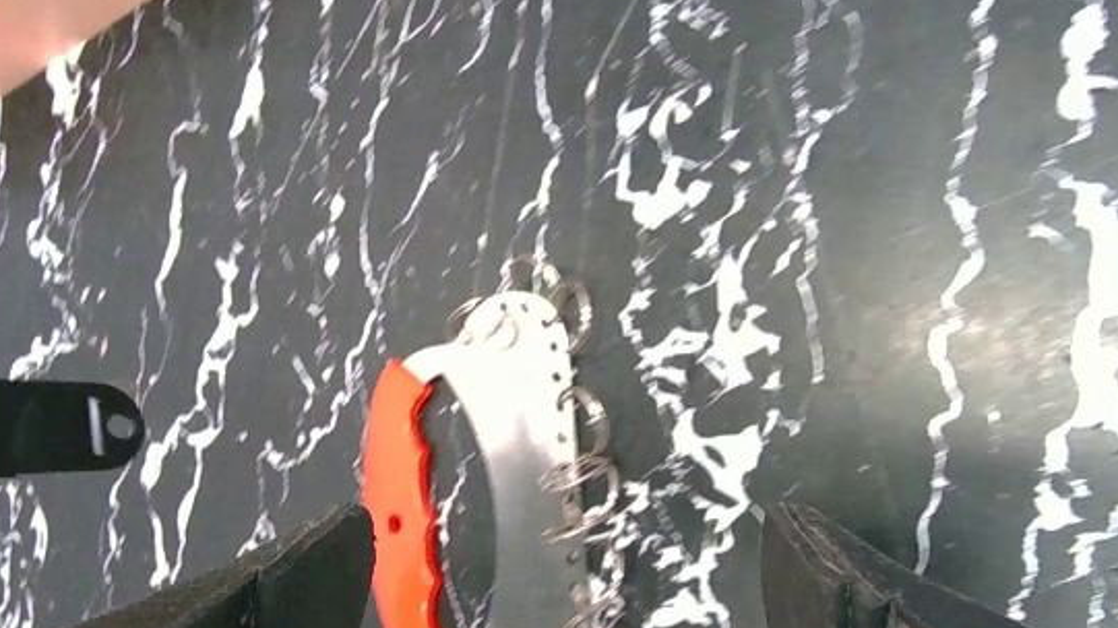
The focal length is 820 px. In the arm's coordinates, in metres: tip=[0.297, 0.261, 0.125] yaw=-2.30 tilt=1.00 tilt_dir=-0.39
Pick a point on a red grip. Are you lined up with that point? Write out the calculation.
Red grip: at (408, 579)
Where the gripper would land, going straight down: (738, 493)
Offset right in the picture ≈ -0.120 m
Offset up in the picture ≈ -0.032 m
Picture right, in the arm's axes = (cos(yaw), sin(yaw)) = (cos(-2.30), sin(-2.30)) = (-0.666, -0.746)
Picture up, in the arm's axes = (-sin(yaw), cos(yaw)) = (0.746, -0.666)
Move = offset right · picture right + offset up · picture up = -0.120 · (-0.666, -0.746) + (-0.032) · (0.746, -0.666) = (0.056, 0.111) m
Goal = tip + move = (0.297, 0.261) + (0.056, 0.111) = (0.353, 0.372) m
Distance to move = √(0.056² + 0.111²) = 0.124 m
Lined up (within 0.02 m)? 0.124 ≥ 0.02, so no
